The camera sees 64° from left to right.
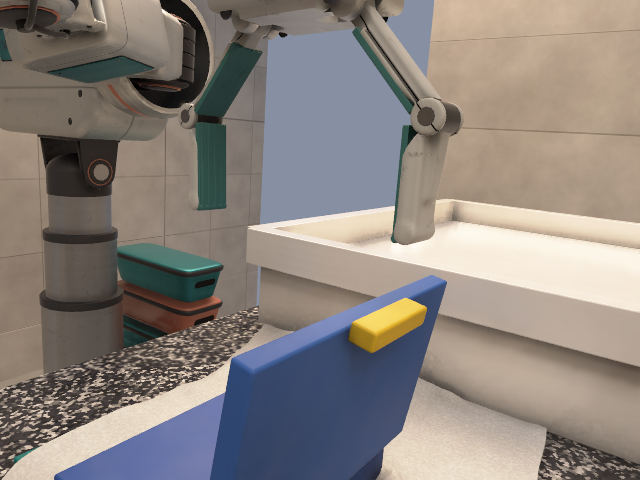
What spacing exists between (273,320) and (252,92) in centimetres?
237.2

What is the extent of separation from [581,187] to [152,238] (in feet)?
6.155

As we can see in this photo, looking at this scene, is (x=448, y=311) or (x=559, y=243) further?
(x=559, y=243)

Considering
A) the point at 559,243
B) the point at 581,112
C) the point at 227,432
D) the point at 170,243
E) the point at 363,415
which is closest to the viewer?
the point at 227,432

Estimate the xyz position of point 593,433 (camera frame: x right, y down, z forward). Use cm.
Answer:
(26.6, 18.8, 49.7)

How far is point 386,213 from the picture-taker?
99.4 cm

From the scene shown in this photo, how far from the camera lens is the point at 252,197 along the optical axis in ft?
9.929

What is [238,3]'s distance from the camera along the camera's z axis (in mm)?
278

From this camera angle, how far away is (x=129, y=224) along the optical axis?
2.386m

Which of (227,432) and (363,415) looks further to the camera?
(363,415)

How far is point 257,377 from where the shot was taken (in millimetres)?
207

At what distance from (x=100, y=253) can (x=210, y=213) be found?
1762 mm

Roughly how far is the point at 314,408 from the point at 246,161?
9.060 ft

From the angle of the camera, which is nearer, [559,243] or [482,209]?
[559,243]

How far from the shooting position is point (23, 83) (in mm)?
948

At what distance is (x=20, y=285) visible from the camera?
2.033 meters

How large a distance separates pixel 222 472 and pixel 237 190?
2.755m

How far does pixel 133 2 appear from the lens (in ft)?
2.027

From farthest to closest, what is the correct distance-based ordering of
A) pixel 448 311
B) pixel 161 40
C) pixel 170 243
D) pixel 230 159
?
pixel 230 159
pixel 170 243
pixel 161 40
pixel 448 311

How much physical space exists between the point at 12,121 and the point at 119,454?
0.876 m

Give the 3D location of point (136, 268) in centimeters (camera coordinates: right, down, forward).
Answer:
(-44.2, 6.9, 123.3)

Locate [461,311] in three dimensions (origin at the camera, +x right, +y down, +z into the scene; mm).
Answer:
(149, 76, 540)

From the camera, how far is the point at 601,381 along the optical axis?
48.7 cm
